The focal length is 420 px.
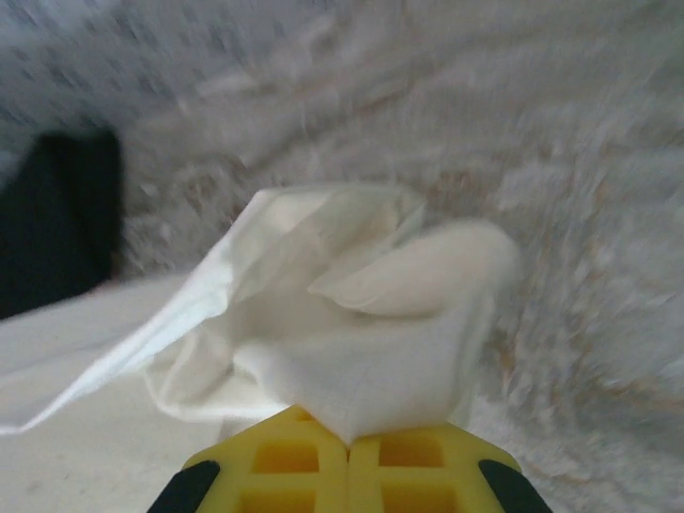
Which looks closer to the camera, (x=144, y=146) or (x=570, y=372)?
(x=570, y=372)

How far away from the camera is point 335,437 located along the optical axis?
0.235ft

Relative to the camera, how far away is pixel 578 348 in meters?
0.271

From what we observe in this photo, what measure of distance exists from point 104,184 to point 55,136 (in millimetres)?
108

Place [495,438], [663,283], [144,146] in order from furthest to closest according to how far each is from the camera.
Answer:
1. [144,146]
2. [495,438]
3. [663,283]

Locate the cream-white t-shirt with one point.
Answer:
(363, 331)

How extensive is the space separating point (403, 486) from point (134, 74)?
535mm

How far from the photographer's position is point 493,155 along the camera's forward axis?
12.52 inches

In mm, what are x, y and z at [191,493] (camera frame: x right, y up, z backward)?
(-21, -32, -56)

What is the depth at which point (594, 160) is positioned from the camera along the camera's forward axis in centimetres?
28.4

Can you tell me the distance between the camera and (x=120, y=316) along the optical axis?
0.408 meters

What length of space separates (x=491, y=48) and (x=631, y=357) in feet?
0.816

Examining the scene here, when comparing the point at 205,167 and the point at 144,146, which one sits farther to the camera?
the point at 144,146

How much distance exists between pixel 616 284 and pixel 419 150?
0.576 feet

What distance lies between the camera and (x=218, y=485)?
2.28 inches

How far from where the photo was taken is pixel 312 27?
42.7 cm

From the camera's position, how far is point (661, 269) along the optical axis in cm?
25.6

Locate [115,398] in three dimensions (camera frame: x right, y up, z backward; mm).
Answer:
(-194, -121, -353)
